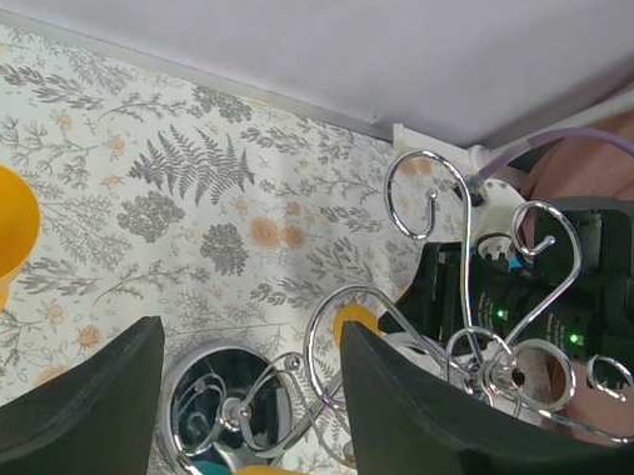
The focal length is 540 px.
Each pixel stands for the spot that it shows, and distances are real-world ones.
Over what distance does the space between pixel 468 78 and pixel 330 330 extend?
0.39m

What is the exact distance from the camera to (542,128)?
896mm

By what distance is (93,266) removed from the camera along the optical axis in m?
0.51

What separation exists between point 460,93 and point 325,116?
193mm

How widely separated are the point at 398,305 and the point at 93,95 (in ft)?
1.28

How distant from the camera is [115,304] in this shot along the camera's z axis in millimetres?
506

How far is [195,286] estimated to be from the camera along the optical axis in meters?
0.56

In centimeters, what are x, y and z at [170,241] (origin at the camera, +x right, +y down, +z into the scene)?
(-15.7, 0.5, 56.3)

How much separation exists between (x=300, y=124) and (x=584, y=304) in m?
0.45

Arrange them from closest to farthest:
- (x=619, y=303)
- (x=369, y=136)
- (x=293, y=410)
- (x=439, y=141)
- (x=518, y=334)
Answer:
(x=619, y=303) < (x=518, y=334) < (x=293, y=410) < (x=369, y=136) < (x=439, y=141)

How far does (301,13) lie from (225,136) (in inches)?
6.45

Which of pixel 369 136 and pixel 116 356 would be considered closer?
pixel 116 356

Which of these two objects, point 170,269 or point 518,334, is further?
point 170,269

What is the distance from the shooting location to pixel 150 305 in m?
0.53

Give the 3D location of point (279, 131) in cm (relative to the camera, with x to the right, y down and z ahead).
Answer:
(-5.1, -13.7, 70.6)

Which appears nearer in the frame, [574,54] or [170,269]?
[170,269]

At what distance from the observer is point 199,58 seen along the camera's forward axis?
2.141 ft

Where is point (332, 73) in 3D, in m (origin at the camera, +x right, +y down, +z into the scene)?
(0.017, -0.213, 0.712)

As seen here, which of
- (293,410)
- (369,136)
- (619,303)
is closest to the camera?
(619,303)

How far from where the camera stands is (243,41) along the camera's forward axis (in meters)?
0.64

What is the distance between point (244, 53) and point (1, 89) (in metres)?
0.28

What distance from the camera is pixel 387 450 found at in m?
0.10

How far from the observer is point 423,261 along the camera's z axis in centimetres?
48.9
